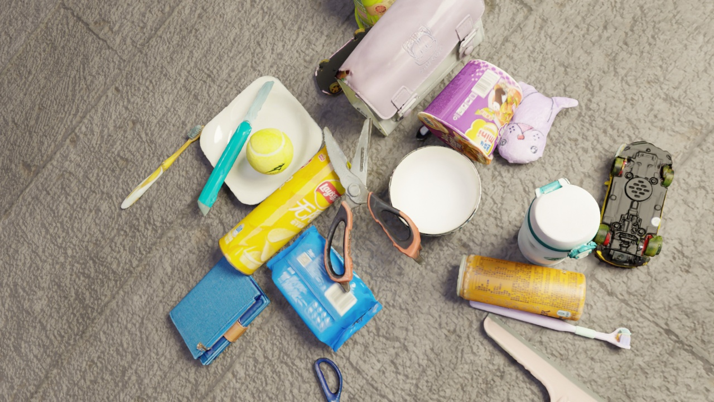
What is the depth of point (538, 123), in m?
0.650
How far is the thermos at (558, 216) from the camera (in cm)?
55.2
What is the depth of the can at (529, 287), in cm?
63.0
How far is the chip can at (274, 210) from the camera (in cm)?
72.3
